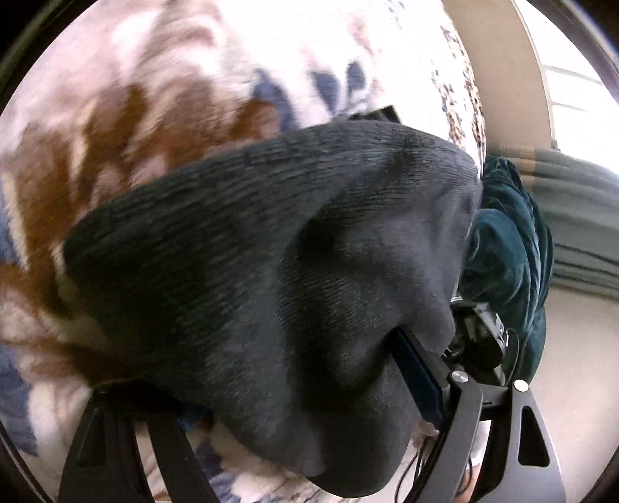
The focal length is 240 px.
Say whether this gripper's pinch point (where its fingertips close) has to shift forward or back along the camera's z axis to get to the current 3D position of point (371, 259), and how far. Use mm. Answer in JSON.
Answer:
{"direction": "back", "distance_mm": 33}

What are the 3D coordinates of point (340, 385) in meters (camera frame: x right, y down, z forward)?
(0.013, 0.060, 0.104)

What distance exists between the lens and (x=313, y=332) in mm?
94

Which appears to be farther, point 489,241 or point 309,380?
point 489,241

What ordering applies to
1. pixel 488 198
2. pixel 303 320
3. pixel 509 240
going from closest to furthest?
pixel 303 320
pixel 509 240
pixel 488 198

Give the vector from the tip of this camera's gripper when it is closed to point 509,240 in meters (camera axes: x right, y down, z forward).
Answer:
(0.503, -0.093, 0.317)

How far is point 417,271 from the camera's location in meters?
0.116

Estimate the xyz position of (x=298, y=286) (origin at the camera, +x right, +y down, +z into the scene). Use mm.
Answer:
(-5, 9, 88)

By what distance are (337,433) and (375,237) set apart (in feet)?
0.351

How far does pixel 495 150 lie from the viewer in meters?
0.961

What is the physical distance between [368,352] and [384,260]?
0.046 metres

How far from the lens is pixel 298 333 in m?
0.092

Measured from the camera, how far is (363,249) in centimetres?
9.4

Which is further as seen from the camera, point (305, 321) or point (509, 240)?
point (509, 240)

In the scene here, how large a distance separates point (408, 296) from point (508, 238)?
0.569m

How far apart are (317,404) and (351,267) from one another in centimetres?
7.1

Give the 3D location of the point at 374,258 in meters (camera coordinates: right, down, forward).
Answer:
(0.026, -0.002, 0.098)

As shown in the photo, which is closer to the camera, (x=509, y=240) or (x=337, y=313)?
(x=337, y=313)

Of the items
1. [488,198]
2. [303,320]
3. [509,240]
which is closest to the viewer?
[303,320]

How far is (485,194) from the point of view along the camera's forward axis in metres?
0.591

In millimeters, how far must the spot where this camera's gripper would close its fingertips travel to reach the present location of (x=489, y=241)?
547

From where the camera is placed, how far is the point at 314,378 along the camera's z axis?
3.90 inches

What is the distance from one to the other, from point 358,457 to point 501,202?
0.769m

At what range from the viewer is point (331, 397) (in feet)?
0.342

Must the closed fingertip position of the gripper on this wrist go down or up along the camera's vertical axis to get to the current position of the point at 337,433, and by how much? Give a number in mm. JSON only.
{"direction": "down", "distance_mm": 61}

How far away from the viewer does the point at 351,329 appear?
10.0cm
